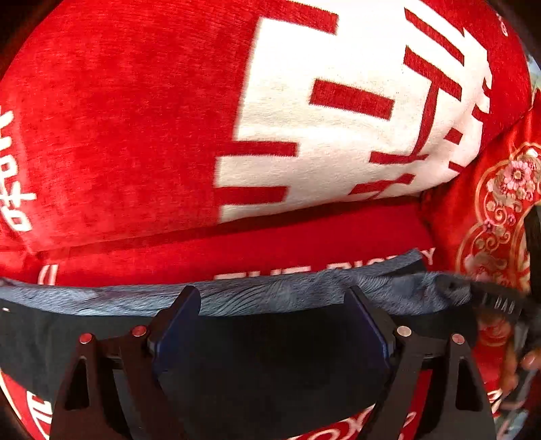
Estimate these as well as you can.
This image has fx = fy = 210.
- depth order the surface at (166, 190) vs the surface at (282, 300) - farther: The surface at (282, 300).
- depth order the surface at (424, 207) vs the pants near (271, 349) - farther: The surface at (424, 207).
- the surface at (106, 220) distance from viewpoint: 14.1 cm.
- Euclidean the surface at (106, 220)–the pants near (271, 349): 18.6 cm.
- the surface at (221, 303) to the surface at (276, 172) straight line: 12.5 cm.
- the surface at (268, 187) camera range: 16.4 cm.
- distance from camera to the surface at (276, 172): 15.5 cm.
